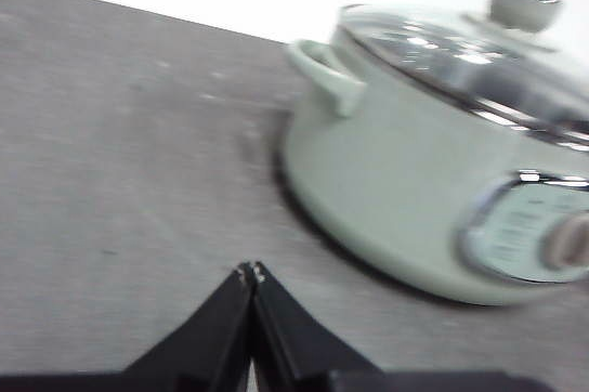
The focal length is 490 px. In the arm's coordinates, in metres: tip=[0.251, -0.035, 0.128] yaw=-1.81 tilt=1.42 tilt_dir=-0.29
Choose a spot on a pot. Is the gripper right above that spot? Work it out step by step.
Pot: pixel (435, 148)
Spot straight below the gripper: below the picture
Offset right in the picture ≈ 0.111 m
Offset up in the picture ≈ 0.151 m
Picture right, in the arm's axes = (cos(yaw), sin(yaw)) = (cos(-1.81), sin(-1.81)) = (-0.237, -0.972)
Picture up, in the arm's axes = (-sin(yaw), cos(yaw)) = (0.972, -0.237)
Move = offset right · picture right + offset up · picture up = 0.111 · (-0.237, -0.972) + 0.151 · (0.972, -0.237) = (0.120, -0.144) m
New position = tip + move = (0.251, -0.035) + (0.120, -0.144) = (0.371, -0.179) m
Length of the move = √(0.120² + (-0.144)²) = 0.187 m
Lined up (within 0.02 m)? 0.187 ≥ 0.02, so no
